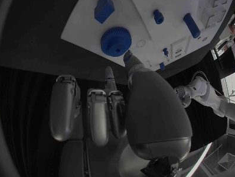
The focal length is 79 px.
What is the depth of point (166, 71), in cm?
49.0
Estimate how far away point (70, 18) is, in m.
0.081
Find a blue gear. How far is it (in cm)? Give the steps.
Pixel: (116, 41)
Edges: (104, 53), (127, 29)
Apparent span = sqrt((127 - 104)^2 + (53 - 29)^2) = 33 px
Physical span ≈ 5.5 cm
Distance from the camera = focal length * physical span / apparent span = 79 * 5.5 / 33 = 13.2 cm
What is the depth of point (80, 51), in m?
0.145
